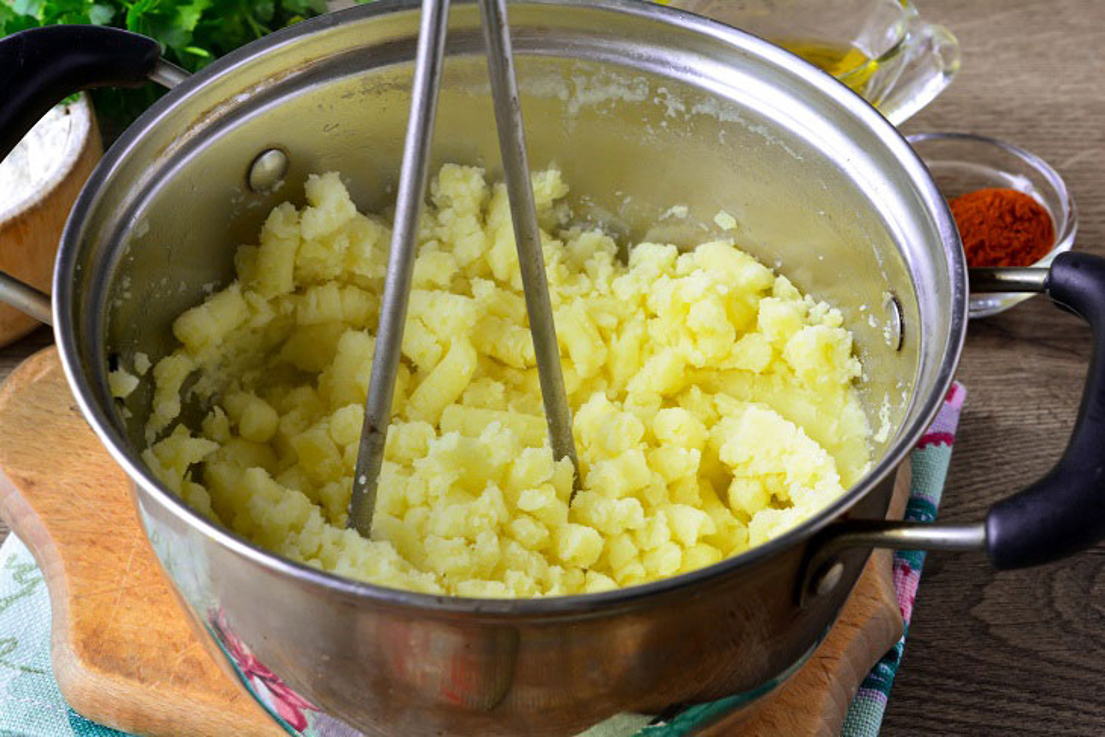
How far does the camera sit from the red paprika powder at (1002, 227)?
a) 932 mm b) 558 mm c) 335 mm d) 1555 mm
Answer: b) 558 mm
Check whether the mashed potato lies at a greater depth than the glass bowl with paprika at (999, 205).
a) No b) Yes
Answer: a) No
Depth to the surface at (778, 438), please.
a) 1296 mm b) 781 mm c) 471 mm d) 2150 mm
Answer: c) 471 mm
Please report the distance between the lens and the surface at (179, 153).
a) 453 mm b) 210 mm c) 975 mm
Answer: a) 453 mm
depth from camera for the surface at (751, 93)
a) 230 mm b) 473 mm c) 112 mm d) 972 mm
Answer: b) 473 mm
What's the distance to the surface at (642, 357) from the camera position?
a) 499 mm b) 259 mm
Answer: a) 499 mm
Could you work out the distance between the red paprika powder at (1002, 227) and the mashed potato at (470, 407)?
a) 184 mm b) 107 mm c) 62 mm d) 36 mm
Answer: a) 184 mm
